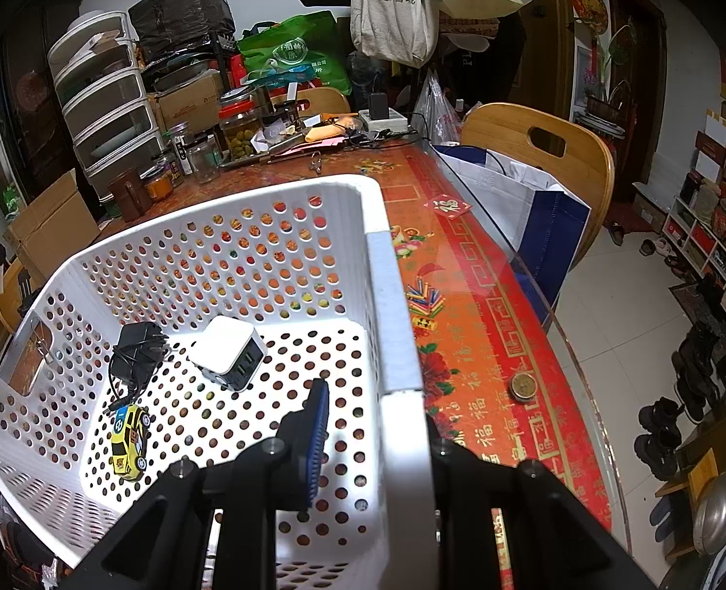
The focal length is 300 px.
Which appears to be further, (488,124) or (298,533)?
(488,124)

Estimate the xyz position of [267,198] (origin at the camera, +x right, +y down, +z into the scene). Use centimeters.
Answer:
(-6.0, -6.2, 17.7)

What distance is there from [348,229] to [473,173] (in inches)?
15.81

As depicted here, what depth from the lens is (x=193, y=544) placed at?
42 mm

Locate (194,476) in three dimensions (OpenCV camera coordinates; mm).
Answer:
(-45, 48, 60)

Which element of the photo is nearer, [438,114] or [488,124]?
[488,124]

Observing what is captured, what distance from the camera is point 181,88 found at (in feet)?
2.432

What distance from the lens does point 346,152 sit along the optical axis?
56.3 centimetres

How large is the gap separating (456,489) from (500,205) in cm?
51.2

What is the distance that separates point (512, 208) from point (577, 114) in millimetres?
1793

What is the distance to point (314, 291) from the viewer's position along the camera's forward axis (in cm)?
22.7

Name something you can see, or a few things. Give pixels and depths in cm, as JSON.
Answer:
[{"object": "yellow toy car", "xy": [130, 446], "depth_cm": 15.4}, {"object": "white multi-port charger", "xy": [229, 351], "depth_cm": 19.5}]

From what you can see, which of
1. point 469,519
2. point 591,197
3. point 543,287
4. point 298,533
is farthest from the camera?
point 543,287

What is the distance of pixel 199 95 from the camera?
779 mm

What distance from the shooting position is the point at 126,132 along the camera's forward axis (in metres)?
0.506

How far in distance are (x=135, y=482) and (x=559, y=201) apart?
0.652 m

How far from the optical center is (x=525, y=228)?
45.9 centimetres

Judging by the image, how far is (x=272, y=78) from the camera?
0.865 m
